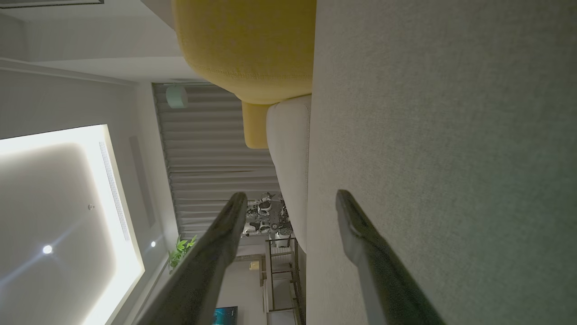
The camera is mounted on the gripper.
distance from camera to the point at <479, 136>: 0.11 m.
lens-to-point at <149, 120> distance: 3.55 m.
closest between the point at <479, 309> and the point at <118, 276>: The point at <479, 309>.
